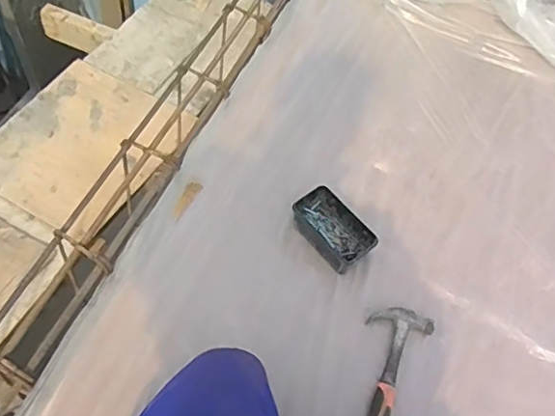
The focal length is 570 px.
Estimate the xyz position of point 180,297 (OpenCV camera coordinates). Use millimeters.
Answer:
(-156, 143, 915)

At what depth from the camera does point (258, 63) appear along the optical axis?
118.3 centimetres

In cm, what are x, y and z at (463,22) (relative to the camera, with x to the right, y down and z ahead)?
(42.1, -41.9, 129.5)

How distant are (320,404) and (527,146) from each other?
0.661m

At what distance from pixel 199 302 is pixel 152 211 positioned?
0.189 metres

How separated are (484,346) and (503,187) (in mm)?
317

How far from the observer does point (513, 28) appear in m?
1.304

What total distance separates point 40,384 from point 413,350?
56.0 cm

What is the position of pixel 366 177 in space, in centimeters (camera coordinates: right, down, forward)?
(16.6, -5.8, 107.1)

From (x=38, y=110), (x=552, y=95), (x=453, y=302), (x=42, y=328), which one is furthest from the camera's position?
(x=38, y=110)

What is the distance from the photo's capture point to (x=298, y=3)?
4.304 ft

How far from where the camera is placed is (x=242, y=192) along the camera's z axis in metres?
1.017

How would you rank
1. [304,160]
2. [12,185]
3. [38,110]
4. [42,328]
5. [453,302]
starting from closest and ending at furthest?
[42,328] < [453,302] < [304,160] < [12,185] < [38,110]

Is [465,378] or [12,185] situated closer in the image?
[465,378]

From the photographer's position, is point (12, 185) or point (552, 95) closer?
point (552, 95)

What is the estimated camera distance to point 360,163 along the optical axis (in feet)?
3.545

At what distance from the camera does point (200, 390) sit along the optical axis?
0.677 meters

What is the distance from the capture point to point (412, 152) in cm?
110.2

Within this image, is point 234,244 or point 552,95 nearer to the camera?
point 234,244

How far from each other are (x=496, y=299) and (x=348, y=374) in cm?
28.7

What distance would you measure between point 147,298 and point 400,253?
43.4cm

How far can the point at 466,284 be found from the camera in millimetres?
969

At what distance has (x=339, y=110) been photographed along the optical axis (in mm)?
1126
